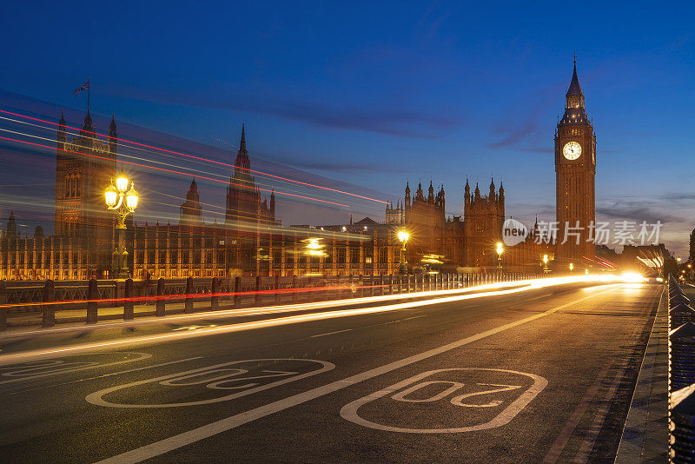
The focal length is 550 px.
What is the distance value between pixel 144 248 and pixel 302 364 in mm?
72519

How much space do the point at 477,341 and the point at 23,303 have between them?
13798mm

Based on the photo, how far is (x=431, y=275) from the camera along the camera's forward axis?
4681cm

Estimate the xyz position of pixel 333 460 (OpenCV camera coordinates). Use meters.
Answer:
(-0.13, 2.03, 4.91)

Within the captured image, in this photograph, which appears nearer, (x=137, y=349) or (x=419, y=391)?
(x=419, y=391)

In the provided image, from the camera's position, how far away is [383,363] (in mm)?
9906

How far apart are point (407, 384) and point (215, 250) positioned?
65254 mm

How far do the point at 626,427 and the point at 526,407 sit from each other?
48.2 inches

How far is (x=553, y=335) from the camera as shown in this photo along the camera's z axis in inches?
562

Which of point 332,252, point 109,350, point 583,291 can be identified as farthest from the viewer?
point 332,252

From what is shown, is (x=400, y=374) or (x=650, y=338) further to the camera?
(x=650, y=338)

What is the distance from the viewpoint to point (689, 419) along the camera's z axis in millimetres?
2865

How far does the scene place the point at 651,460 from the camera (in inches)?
190

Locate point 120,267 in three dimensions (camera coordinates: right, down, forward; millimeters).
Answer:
(-8200, 1270, 19906)

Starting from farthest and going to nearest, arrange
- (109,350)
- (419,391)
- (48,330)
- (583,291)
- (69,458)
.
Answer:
(583,291) → (48,330) → (109,350) → (419,391) → (69,458)

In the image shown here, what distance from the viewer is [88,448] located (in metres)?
5.20

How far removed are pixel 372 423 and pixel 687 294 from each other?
42959mm

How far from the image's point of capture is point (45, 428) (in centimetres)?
590

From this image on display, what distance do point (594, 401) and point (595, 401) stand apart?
5cm

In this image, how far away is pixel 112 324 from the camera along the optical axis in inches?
635

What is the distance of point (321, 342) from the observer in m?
12.8

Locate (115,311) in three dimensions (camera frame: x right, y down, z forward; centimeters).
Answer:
(-853, 293, 2031)

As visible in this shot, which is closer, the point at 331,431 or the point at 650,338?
the point at 331,431
